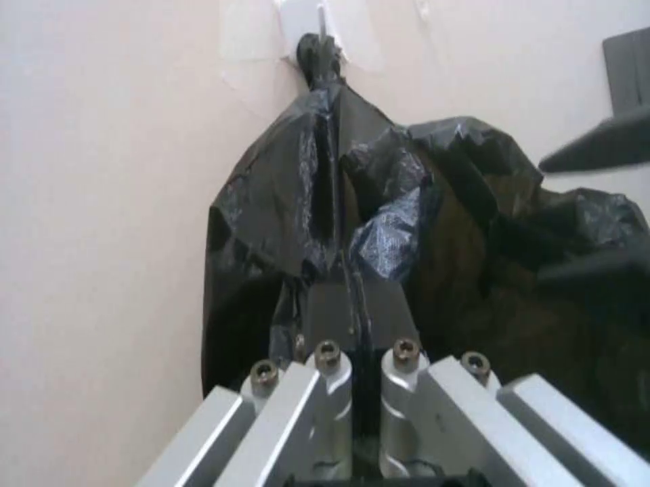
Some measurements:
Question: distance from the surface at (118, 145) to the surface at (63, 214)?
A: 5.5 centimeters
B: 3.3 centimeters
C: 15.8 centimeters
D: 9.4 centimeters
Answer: A: 5.5 centimeters

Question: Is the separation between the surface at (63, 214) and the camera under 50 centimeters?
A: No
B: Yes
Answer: B: Yes

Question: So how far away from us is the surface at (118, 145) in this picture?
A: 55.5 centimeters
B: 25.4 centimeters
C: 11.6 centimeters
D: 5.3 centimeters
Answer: B: 25.4 centimeters

